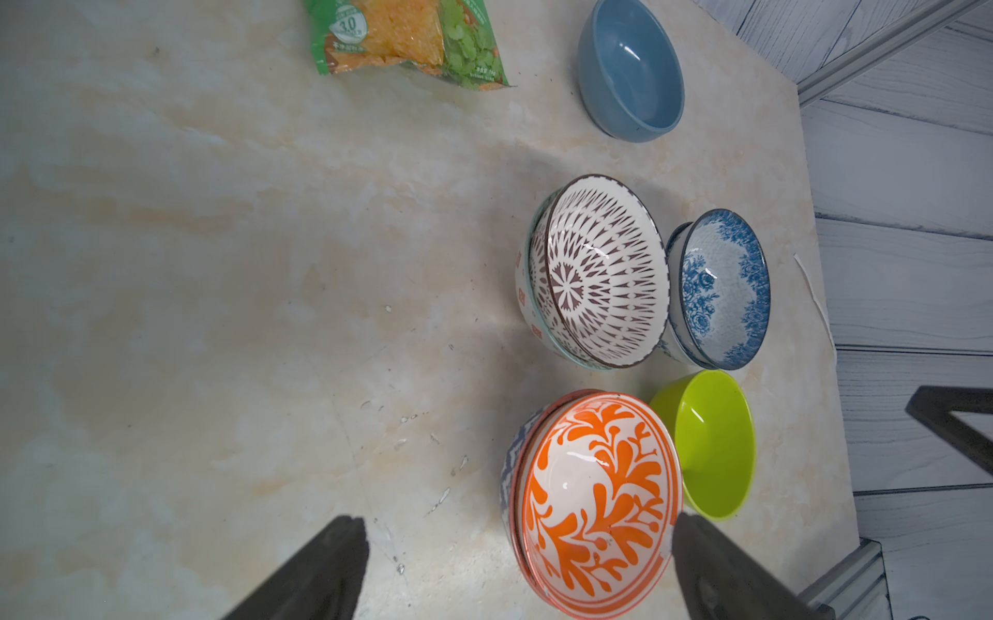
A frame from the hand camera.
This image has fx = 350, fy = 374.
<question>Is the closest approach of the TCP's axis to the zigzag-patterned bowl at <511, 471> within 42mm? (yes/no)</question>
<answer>no</answer>
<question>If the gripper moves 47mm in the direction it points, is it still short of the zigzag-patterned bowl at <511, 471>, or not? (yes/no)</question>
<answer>yes</answer>
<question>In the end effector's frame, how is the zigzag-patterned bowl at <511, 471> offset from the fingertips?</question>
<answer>right by 3mm / down by 64mm / forward by 71mm</answer>
